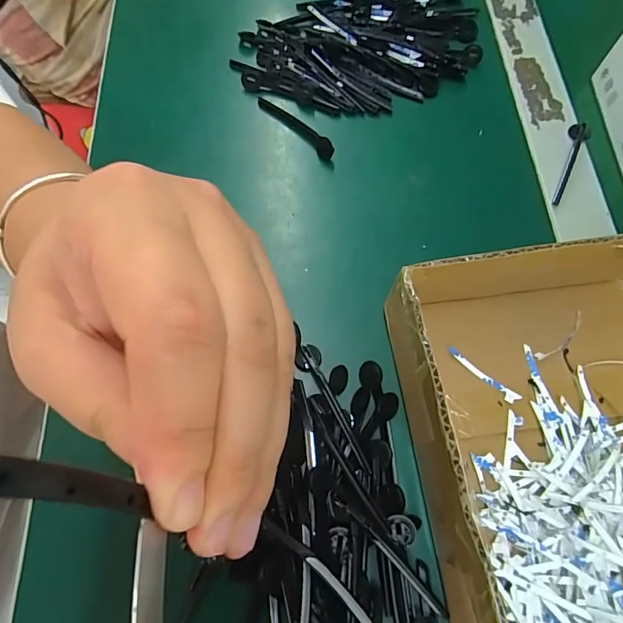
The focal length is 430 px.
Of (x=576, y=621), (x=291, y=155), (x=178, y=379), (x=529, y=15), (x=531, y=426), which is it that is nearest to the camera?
(x=178, y=379)

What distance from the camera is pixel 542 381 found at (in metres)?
0.234

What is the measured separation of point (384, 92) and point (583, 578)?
30.6 centimetres

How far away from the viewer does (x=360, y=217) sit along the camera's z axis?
27.6 centimetres

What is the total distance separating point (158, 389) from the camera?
3.25 inches

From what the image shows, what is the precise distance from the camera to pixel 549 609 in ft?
0.608

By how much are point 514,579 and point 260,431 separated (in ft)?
0.534

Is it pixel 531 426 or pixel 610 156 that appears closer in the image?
pixel 531 426

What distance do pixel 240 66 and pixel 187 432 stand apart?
0.309m

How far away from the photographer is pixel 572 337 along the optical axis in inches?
9.53

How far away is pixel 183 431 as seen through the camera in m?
0.086

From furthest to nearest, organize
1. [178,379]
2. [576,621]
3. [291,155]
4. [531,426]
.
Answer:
[291,155] > [531,426] > [576,621] > [178,379]

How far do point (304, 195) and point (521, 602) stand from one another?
0.242 m

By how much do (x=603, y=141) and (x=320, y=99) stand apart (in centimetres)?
20.2

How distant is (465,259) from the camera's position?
20.8 centimetres

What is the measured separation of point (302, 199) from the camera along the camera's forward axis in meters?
0.282

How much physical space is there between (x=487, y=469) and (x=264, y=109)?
27.2cm

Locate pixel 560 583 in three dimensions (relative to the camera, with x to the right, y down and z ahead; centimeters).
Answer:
(11.0, 12.0, 19.2)

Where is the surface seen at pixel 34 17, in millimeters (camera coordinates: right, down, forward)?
(-353, -374, 553)

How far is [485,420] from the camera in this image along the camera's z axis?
22.7 centimetres

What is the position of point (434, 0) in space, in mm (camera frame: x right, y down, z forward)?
(97, -244, 340)

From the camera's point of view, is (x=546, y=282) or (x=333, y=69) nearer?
(x=546, y=282)

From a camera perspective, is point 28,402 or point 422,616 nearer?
point 422,616
